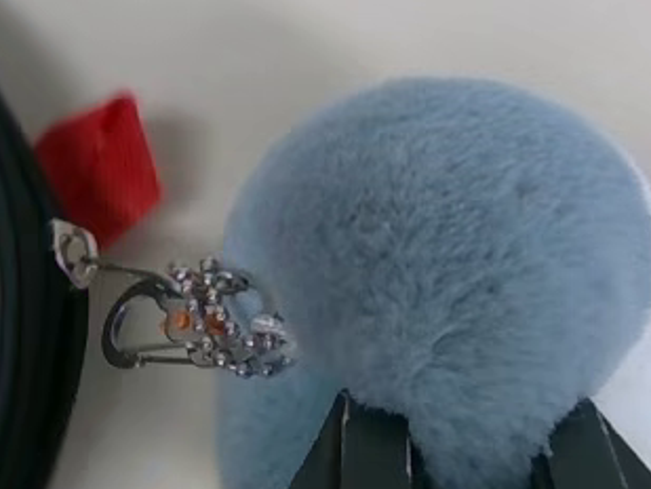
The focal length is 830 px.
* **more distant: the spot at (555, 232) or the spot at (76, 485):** the spot at (76, 485)
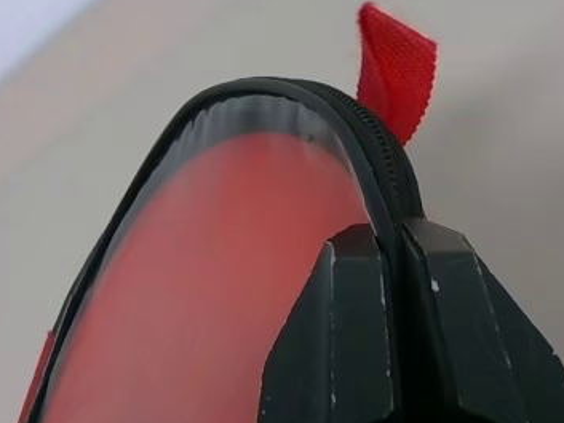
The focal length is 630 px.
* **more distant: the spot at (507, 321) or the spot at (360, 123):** the spot at (360, 123)
